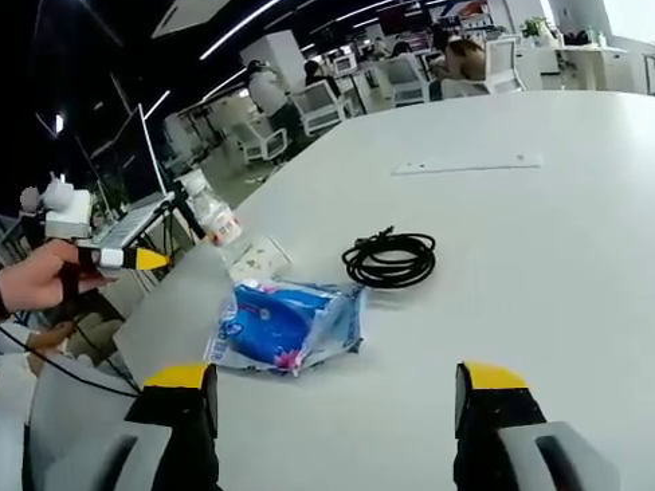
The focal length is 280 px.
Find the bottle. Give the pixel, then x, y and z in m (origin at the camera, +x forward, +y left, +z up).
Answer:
(214, 216), at (0.419, 0.177, 0.045)

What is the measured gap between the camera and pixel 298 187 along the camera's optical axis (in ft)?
2.295

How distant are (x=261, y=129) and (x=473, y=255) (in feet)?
11.400

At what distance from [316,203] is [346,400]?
421mm

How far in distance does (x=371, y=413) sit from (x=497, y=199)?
13.04 inches

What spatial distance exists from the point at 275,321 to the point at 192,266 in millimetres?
373

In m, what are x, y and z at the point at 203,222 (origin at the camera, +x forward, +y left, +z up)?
(0.421, 0.197, 0.037)

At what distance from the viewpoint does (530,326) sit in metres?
0.200

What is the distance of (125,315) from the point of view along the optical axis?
5.160 feet

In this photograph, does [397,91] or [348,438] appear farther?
[397,91]

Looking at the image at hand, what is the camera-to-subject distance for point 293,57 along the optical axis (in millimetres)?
4031

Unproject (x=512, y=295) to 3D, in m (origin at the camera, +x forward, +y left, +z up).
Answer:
(0.235, -0.182, -0.051)

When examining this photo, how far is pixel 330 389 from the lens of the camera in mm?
241

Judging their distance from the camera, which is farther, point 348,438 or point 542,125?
point 542,125

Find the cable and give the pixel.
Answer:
(392, 259)

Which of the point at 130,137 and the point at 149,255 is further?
the point at 130,137

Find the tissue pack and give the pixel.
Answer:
(285,323)

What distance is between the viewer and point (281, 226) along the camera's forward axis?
1.834 feet

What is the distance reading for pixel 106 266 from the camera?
0.272 metres

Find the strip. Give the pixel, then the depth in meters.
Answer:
(466,168), 0.455 meters

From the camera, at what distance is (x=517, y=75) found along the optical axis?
5.752ft
